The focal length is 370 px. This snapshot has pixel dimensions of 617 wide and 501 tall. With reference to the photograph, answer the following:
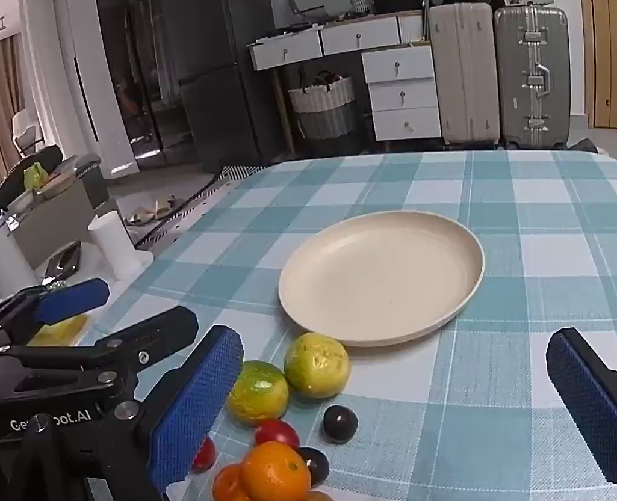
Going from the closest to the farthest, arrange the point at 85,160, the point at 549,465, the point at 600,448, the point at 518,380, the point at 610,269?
the point at 600,448 → the point at 549,465 → the point at 518,380 → the point at 610,269 → the point at 85,160

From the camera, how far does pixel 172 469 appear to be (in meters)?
0.071

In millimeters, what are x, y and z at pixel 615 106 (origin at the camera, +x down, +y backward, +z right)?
(-981, -1700, 2008)

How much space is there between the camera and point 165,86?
8.650 ft

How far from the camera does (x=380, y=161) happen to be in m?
0.682

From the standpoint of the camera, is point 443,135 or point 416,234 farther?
point 443,135

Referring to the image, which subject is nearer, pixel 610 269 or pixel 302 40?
pixel 610 269

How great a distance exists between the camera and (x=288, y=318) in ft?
1.261

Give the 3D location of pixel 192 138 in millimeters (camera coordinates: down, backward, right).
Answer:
(-870, -2800, -967)

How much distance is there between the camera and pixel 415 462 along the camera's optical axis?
218 millimetres

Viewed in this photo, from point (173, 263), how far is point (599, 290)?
22.14 inches

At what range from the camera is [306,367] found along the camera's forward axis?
0.872 feet

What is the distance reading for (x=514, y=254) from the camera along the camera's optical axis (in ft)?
1.192

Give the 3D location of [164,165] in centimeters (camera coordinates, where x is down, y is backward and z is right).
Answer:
(-72.9, -312.1, -134.2)

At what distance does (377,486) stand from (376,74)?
2002 millimetres

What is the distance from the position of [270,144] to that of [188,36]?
3.217ft

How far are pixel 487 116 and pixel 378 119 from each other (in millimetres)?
624

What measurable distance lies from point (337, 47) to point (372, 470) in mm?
2042

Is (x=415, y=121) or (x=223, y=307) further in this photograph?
(x=415, y=121)

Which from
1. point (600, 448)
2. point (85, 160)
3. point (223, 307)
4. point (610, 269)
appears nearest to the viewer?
point (600, 448)

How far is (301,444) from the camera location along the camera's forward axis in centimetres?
25.7

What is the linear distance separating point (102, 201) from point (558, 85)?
2549 mm

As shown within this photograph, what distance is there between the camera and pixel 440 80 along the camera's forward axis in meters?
1.747
